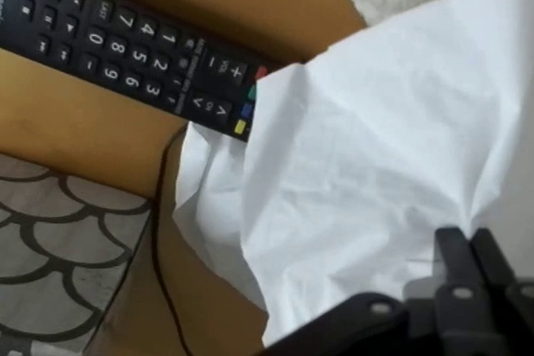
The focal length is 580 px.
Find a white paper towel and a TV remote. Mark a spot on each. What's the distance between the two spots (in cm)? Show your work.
White paper towel: at (436, 127), depth ≈ 15.4 cm
TV remote: at (44, 14), depth ≈ 27.6 cm
Offset across the image ≈ 18.2 cm
Depth offset = 27.6 − 15.4 = 12.2 cm
Distance = √(offset across the image² + depth offset²) = √(18.2² + 12.2²) = 21.9 cm
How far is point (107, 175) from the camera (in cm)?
35.0
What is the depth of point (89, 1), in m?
0.277
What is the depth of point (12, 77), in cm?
31.7
